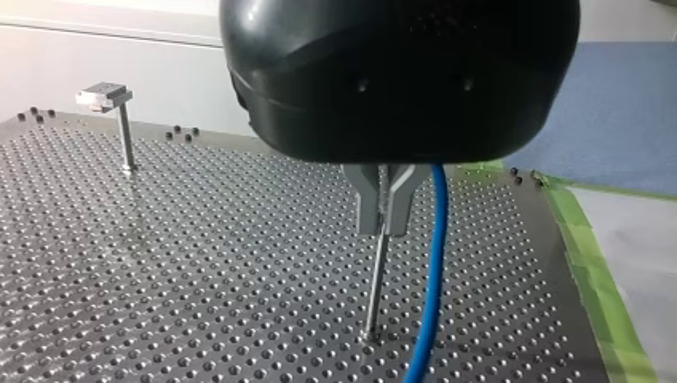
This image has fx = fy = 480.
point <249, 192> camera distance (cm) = 61.7
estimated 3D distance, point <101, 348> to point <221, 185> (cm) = 28.5
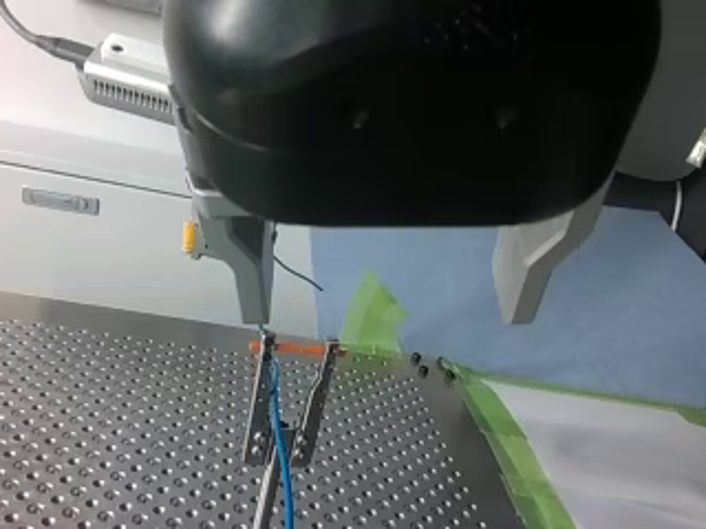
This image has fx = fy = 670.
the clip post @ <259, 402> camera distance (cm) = 28.8
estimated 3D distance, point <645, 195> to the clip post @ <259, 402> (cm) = 114.9
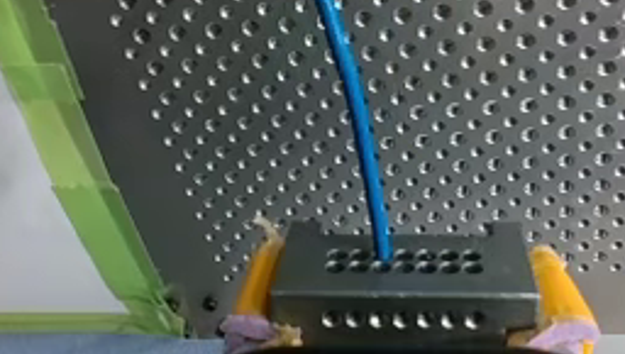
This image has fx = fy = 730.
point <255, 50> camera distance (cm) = 39.5
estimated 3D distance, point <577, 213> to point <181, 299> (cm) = 28.7
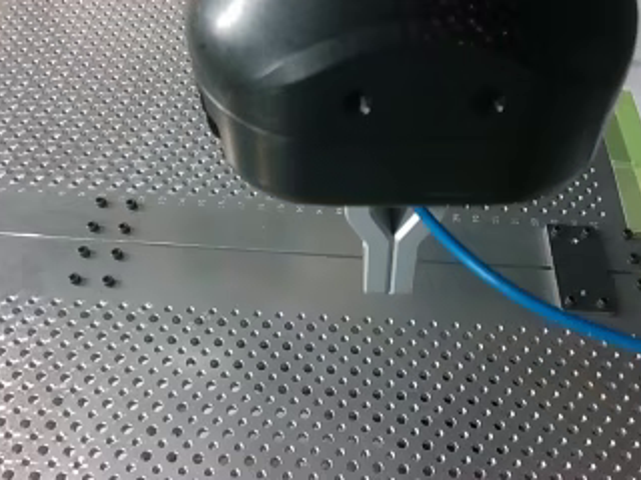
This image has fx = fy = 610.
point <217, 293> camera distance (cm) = 56.0
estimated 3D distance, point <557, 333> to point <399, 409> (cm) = 16.4
